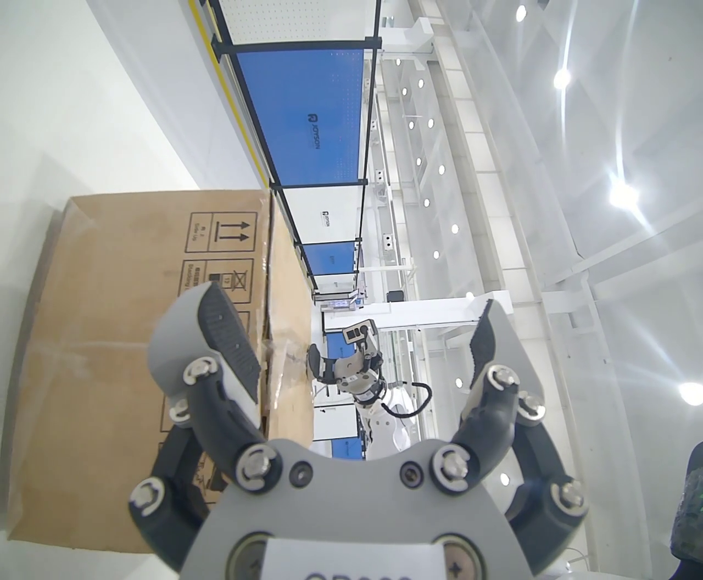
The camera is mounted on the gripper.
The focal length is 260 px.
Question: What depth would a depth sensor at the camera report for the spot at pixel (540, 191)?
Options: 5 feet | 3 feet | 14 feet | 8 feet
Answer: 14 feet

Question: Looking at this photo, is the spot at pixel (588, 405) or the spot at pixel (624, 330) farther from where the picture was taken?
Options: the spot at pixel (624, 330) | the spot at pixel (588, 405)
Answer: the spot at pixel (588, 405)

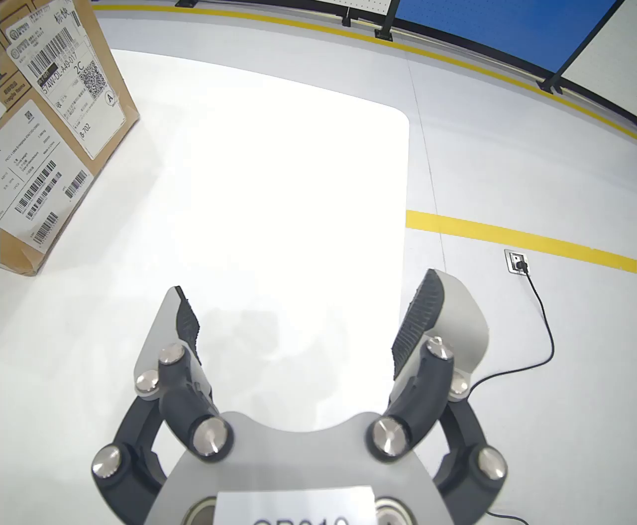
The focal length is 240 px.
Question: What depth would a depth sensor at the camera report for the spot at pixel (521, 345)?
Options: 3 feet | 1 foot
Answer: 3 feet

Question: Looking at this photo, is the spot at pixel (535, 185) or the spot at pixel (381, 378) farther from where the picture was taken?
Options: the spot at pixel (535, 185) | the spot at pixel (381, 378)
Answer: the spot at pixel (535, 185)

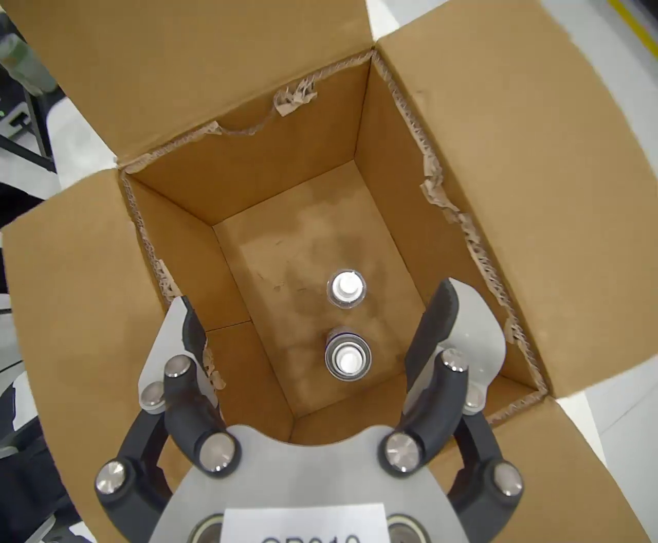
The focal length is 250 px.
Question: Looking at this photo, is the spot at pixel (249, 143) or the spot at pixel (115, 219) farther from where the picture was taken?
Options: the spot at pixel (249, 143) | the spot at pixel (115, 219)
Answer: the spot at pixel (249, 143)

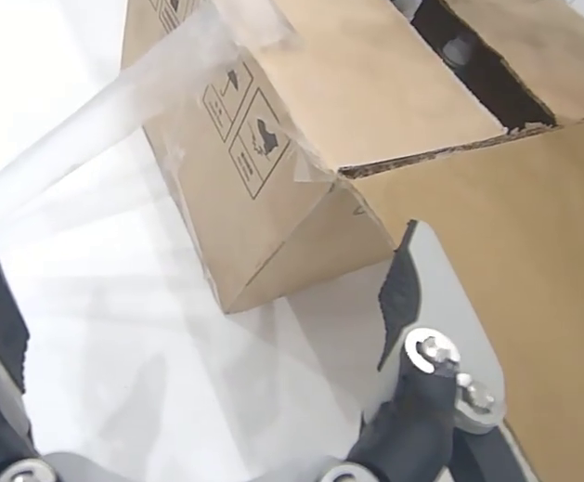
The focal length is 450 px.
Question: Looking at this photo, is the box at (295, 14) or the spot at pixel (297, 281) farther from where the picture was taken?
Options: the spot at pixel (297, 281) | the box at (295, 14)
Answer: the spot at pixel (297, 281)

